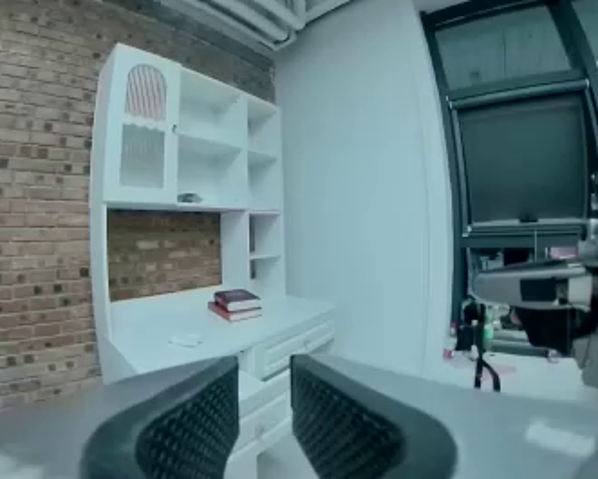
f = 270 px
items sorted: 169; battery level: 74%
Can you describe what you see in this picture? I see a room with a brick wall, a white desk with shelves and a cabinet above it, some books on the desktop, a dark-framed window on the right, and my two dark gripper fingers in the foreground.
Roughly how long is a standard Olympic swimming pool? An Olympic swimming pool is 50 meters long.
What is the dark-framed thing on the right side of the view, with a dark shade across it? It is a window.
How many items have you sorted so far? I have sorted 169 items so far.
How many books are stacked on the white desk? There are two books stacked on the desk.
What's the depth to point (409, 13)? Point (409, 13) appears at a camera distance of 1.31 m.
From this vantage point, how far off is point (190, 335)? The depth of point (190, 335) is 0.95 m.
